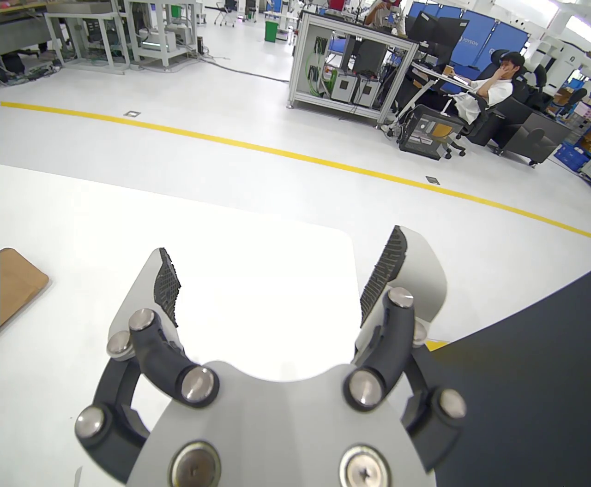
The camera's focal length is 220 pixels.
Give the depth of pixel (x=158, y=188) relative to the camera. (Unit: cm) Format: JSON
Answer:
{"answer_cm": 140.9}
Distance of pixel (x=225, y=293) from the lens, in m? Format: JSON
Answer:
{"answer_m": 0.330}
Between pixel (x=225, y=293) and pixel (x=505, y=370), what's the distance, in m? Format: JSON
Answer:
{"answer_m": 0.781}
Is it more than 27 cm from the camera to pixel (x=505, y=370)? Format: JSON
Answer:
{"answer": true}
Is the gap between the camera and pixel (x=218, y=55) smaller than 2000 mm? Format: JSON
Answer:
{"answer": false}
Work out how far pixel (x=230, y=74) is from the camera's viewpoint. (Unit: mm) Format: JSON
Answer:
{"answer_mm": 3146}
